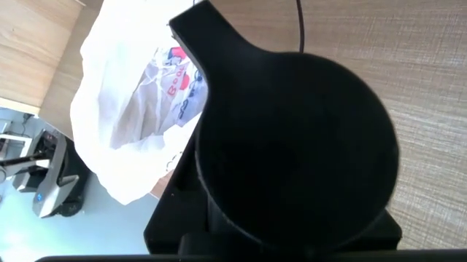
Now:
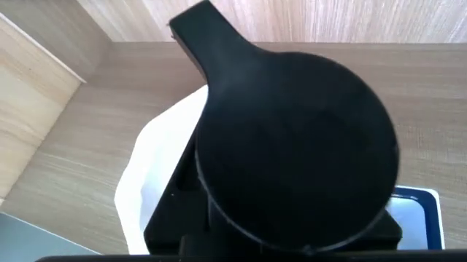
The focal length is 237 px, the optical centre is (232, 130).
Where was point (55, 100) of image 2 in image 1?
[61, 25]
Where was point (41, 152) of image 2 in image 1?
[59, 72]
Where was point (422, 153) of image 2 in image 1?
[365, 50]
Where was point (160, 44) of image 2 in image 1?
out of view
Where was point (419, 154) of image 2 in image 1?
[361, 51]
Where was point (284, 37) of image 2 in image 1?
out of view
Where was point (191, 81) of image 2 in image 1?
out of view
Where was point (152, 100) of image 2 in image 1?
hidden
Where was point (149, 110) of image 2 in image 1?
hidden
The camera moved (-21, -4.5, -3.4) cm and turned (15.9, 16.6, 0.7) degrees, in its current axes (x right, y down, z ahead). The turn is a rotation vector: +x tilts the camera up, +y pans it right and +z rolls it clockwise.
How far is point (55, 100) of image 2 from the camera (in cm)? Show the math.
Match in image 1: (61, 25)
Lens distortion: small
Corrected for the turn = (61, 25) rotated by (-15.9, -16.6, -0.7) degrees = (-50, 81)
Parallax in x = -50 - 55 = -105 px
Pixels from centre = -50 - 232 = -282 px
Depth = (focal length × move right - pixels from centre × move ahead) / parallax = (237 × (-21) - (-282) × (-3.4)) / (-105) = (-4977 - 958.8) / (-105) = -5935.8 / (-105) = 56.5 cm
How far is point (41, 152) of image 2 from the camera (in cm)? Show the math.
Match in image 1: (59, 72)
Lens distortion: small
Corrected for the turn = (59, 72) rotated by (-15.9, -16.6, -0.7) degrees = (-70, 135)
Parallax in x = -70 - 41 = -111 px
Pixels from centre = -70 - 232 = -302 px
Depth = (focal length × move right - pixels from centre × move ahead) / parallax = (237 × (-21) - (-302) × (-3.4)) / (-111) = (-4977 - 1026.8) / (-111) = -6003.8 / (-111) = 54.1 cm
